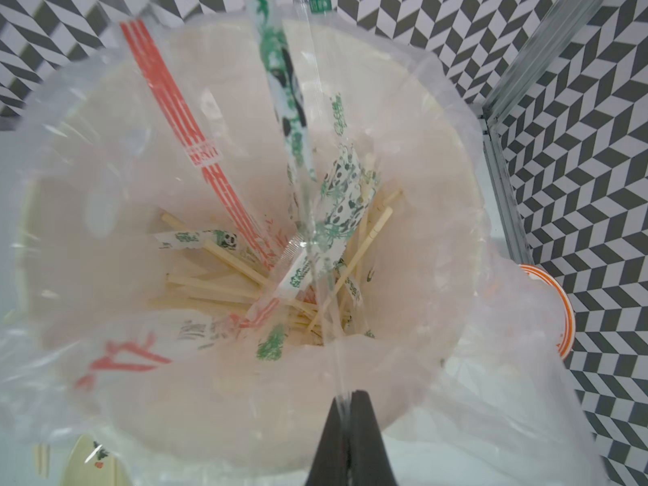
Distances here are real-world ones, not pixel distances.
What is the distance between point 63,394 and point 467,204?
207mm

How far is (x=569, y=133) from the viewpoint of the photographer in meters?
0.386

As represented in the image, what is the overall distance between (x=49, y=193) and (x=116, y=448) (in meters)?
0.104

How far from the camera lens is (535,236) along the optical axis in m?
0.453

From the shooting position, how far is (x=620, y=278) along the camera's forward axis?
0.326 meters

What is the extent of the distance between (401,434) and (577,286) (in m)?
0.325

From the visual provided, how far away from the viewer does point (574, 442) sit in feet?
1.123

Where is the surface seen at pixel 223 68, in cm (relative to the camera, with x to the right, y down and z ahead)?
(-5.6, -9.2, 15.9)

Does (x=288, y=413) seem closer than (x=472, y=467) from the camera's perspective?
Yes

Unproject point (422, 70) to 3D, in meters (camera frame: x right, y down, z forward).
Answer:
(0.062, -0.101, 0.173)

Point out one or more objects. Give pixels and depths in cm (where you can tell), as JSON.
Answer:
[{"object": "bin", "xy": [92, 176], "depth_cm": 14.0}, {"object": "clear sleeve", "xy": [310, 218]}]

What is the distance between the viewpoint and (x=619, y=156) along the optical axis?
0.323 m

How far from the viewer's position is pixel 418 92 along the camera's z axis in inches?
6.65

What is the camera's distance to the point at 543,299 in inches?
13.34

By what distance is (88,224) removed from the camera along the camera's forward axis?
0.142 metres

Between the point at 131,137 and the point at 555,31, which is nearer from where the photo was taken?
the point at 131,137

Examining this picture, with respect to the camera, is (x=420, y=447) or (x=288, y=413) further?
(x=420, y=447)

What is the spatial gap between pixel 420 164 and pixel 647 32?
34.9 cm
